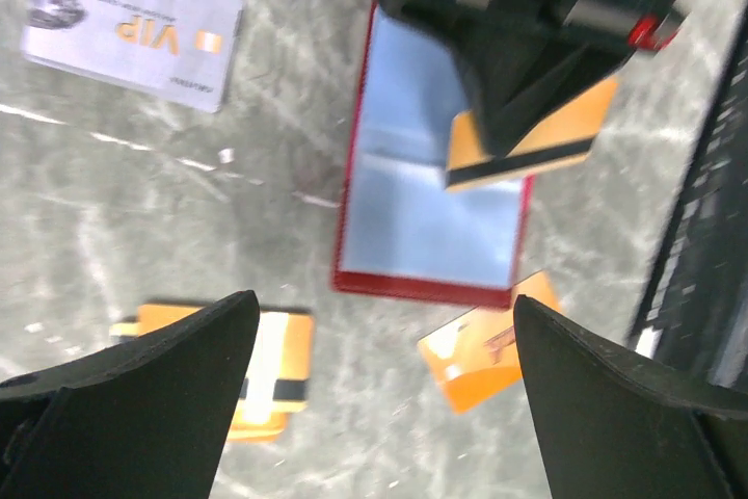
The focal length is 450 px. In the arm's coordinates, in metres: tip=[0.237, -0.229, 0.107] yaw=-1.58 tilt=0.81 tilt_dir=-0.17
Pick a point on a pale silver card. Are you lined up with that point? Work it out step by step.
Pale silver card: pixel (152, 46)
Where the gripper would land if lowered straight down: (362, 268)
Gap right in the picture: about -0.100 m
Gap up in the picture: about 0.106 m
Picture right, in the arm's axes = (cos(yaw), sin(yaw)) = (cos(-1.58), sin(-1.58)) = (-0.009, -1.000)
Picture up, in the arm's axes = (-sin(yaw), cos(yaw)) = (1.000, -0.009)
Move = gap right * picture right + gap up * picture up = -0.100 * (-0.009, -1.000) + 0.106 * (1.000, -0.009) = (0.107, 0.099) m
Target = tip + move = (0.237, -0.229) + (0.107, 0.099) = (0.344, -0.130) m
Distance to move = sqrt(0.107^2 + 0.099^2) = 0.146 m
Lined up (within 0.02 m)? 0.146 >= 0.02, so no
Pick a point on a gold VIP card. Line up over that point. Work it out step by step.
Gold VIP card: pixel (470, 350)
Where the gripper would land if lowered straight down: (362, 268)
Gap right in the picture: about 0.063 m
Gap up in the picture: about -0.050 m
Picture right, in the arm's axes = (cos(yaw), sin(yaw)) = (cos(-1.58), sin(-1.58)) = (-0.009, -1.000)
Picture up, in the arm's axes = (-sin(yaw), cos(yaw)) = (1.000, -0.009)
Move = gap right * picture right + gap up * picture up = 0.063 * (-0.009, -1.000) + (-0.050) * (1.000, -0.009) = (-0.051, -0.063) m
Target = tip + move = (0.237, -0.229) + (-0.051, -0.063) = (0.186, -0.292) m
Distance to move = sqrt((-0.051)^2 + (-0.063)^2) = 0.081 m
Lined up to begin with (within 0.02 m)? 0.081 >= 0.02, so no
